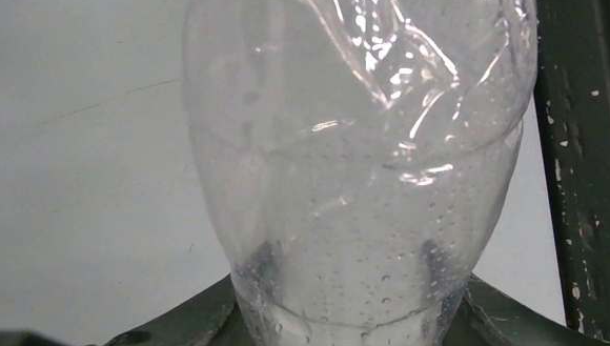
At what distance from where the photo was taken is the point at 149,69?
0.34 meters

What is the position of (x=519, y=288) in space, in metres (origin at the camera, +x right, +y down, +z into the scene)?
(0.137, 0.074, 0.271)

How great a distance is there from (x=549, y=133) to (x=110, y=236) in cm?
30.9

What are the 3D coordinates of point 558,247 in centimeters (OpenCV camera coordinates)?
(16.2, 4.7, 26.8)

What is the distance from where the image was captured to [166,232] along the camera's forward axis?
0.33 m

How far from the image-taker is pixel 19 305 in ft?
1.13

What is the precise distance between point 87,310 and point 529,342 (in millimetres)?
334

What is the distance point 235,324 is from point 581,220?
258mm

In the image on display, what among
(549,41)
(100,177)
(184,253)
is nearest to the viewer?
(549,41)

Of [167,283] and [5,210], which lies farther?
[5,210]

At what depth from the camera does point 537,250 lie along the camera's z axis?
0.27 metres

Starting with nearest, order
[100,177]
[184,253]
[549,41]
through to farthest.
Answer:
[549,41], [184,253], [100,177]

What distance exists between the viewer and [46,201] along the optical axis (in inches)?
13.80

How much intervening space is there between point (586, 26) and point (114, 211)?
0.35 meters

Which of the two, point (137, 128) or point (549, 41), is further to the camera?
point (137, 128)

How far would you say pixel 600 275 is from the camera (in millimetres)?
259

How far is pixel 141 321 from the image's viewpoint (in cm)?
32.4

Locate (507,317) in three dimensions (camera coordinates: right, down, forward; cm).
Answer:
(3.8, 2.7, 8.0)

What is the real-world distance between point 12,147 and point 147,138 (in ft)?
0.35

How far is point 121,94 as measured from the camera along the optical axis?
13.68 inches

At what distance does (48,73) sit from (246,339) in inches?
13.30

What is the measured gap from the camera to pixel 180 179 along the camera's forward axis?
33.0 cm

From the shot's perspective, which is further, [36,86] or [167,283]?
[36,86]
